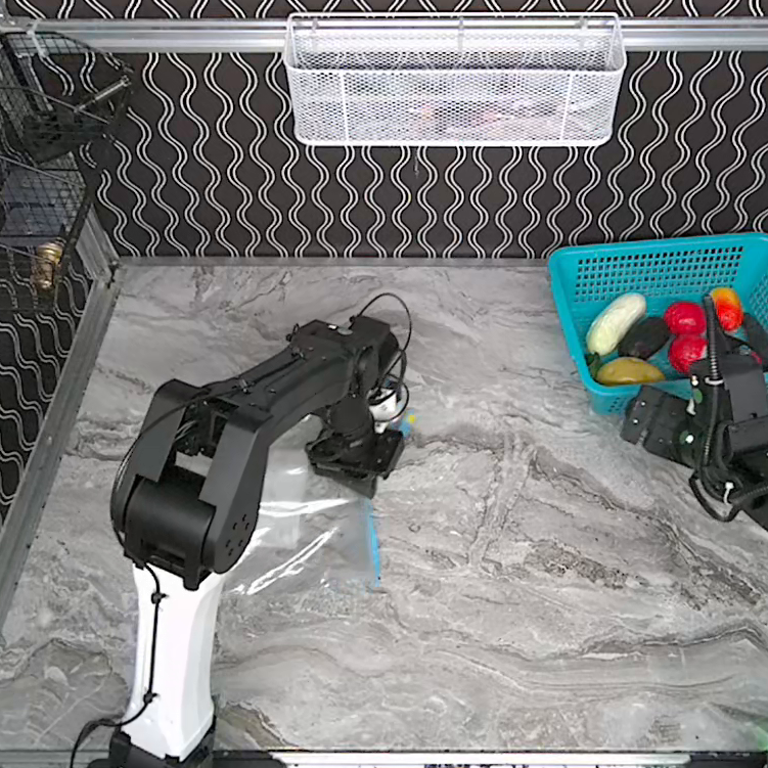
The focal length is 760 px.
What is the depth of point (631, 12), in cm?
95.9
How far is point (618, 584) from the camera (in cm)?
90.8
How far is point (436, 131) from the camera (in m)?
0.916
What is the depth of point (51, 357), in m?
1.128
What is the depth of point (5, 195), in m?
0.926
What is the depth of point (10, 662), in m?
0.846
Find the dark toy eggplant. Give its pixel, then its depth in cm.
(643, 340), 108.2 cm
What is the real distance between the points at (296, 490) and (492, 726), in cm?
36.3
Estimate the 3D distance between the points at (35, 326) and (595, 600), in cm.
83.5
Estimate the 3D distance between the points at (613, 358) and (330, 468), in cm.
43.6
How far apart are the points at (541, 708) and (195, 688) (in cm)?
37.5
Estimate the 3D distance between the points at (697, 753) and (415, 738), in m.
0.294
